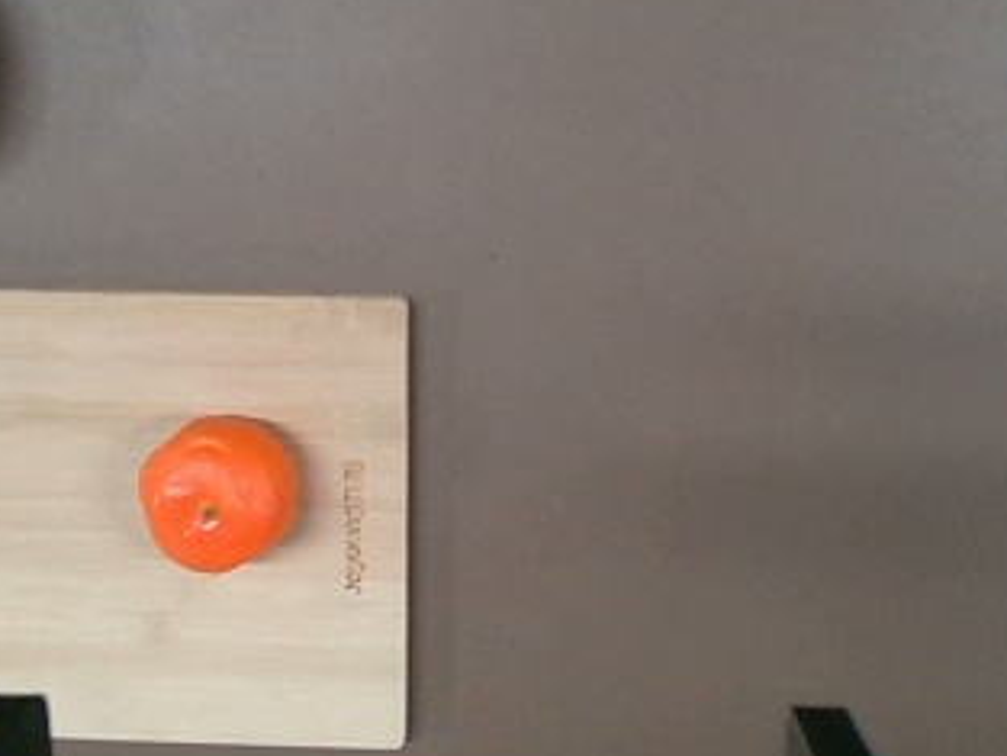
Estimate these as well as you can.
the orange @ (220, 490) how wide
Roughly is fine.
The physical width of the orange @ (220, 490) comes out to 7 cm.
What distance is the orange @ (220, 490) from the camera at? Roughly is fine.
The distance from the camera to the orange @ (220, 490) is 58 cm.
